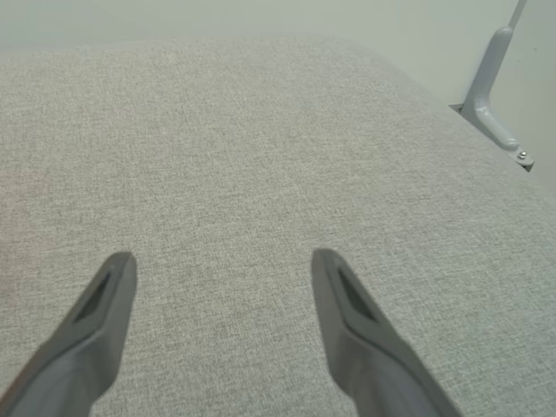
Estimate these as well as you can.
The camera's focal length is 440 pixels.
What is the true 3D distance from pixel 55,34 to pixel 360,336 in centimetres? Format: JSON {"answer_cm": 69.1}
What is the true 3D distance from pixel 446,22 to pixel 483,402 in centimetres? Format: JSON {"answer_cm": 83.6}
What is the true 3D distance from pixel 149,2 to pixel 542,371 in centimetres? Format: JSON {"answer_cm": 65.2}
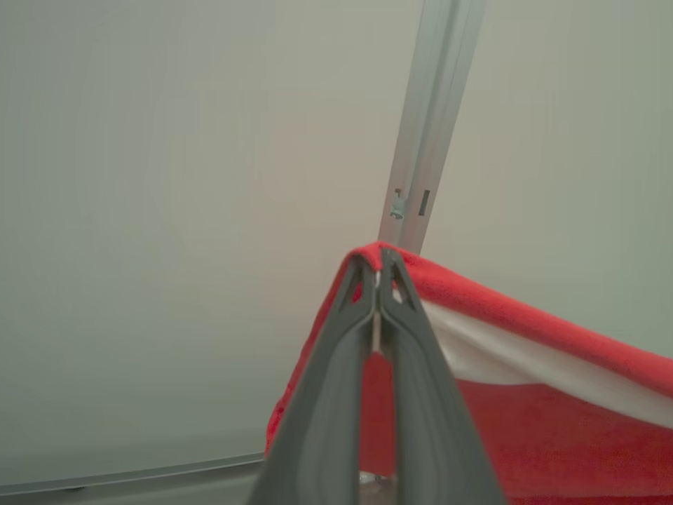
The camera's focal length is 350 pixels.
What is the true 3D distance from pixel 426,81 to pixel 31,278 in centimetres? Format: JSON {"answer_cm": 38.8}
What is the true 3D distance from pixel 69,304 to pixel 266,36 in centimetres? Format: JSON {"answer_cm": 28.9}
What is the true 3D distance from pixel 350,156 to pixel 201,248 in centimetres? Format: JSON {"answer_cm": 16.5}
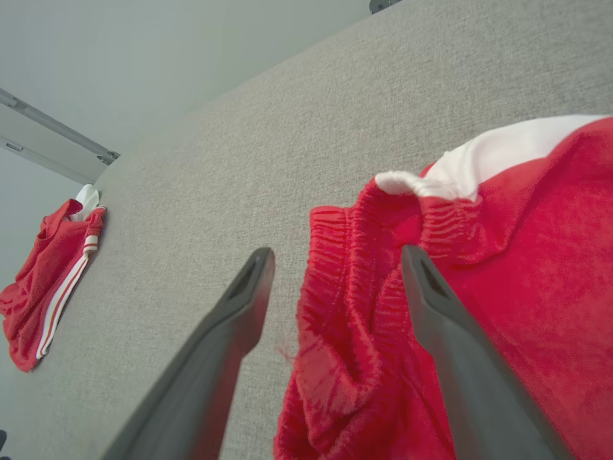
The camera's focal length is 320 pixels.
What is the true 3D distance from pixel 385,203 to pixel 62,93 in centimetres? Format: JSON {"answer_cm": 93.9}
What is the true 3D distance from pixel 307,21 to pixel 135,317 in centimetres? Format: JSON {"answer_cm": 52.5}
What is the true 3D distance from pixel 612,87 to pixel 64,441 in centimetres? Format: JSON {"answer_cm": 47.7}
